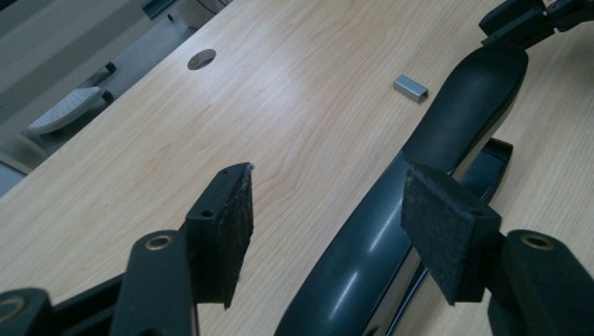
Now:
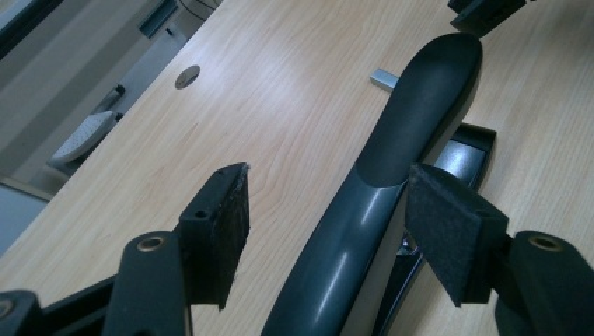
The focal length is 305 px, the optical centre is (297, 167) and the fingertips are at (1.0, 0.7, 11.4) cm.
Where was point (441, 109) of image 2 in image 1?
[485, 115]
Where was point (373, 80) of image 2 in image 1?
[396, 85]
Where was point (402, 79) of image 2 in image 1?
[449, 79]
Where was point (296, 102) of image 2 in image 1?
[316, 97]
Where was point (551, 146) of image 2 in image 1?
[562, 163]
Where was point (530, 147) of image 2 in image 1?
[543, 163]
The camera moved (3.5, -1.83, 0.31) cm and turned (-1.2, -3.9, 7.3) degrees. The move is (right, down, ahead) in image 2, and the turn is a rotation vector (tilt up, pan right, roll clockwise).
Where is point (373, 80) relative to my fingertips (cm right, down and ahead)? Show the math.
Match in image 1: (396, 85)
Lens distortion: small
Corrected for the turn = (396, 85) rotated by (1.2, 3.9, -7.3) degrees = (408, 62)
Parallax in x = 408 - 373 = 35 px
Pixels from centre = 408 - 297 = 111 px
Depth = (focal length * move right - pixels from centre * move ahead) / parallax = (305 * 3.5 - 111 * 0.31) / 35 = (1067.5 - 34.41) / 35 = 1033.09 / 35 = 29.5 cm
Right of the camera = (x - centre x) * depth / focal length = (373 - 297) * 29.5 / 305 = 7.4 cm
Down from the camera = (y - centre y) * depth / focal length = (80 - 167) * 29.5 / 305 = -8.4 cm
From the fingertips = (right, down, depth) - fingertips = (7.4, -8.4, 29.5) - (1.0, 0.7, 11.4) = (6.4, -9.1, 18.1) cm
Between the fingers? no
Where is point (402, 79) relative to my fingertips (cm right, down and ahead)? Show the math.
Match in image 1: (449, 79)
Lens distortion: small
Corrected for the turn = (449, 79) rotated by (1.2, 3.9, -7.3) degrees = (463, 48)
Parallax in x = 463 - 402 = 61 px
Pixels from centre = 463 - 297 = 166 px
Depth = (focal length * move right - pixels from centre * move ahead) / parallax = (305 * 3.5 - 166 * 0.31) / 61 = (1067.5 - 51.46) / 61 = 1016.04 / 61 = 16.7 cm
Right of the camera = (x - centre x) * depth / focal length = (402 - 297) * 16.7 / 305 = 5.7 cm
Down from the camera = (y - centre y) * depth / focal length = (79 - 167) * 16.7 / 305 = -4.8 cm
From the fingertips = (right, down, depth) - fingertips = (5.7, -4.8, 16.7) - (1.0, 0.7, 11.4) = (4.7, -5.5, 5.3) cm
Between the fingers? no
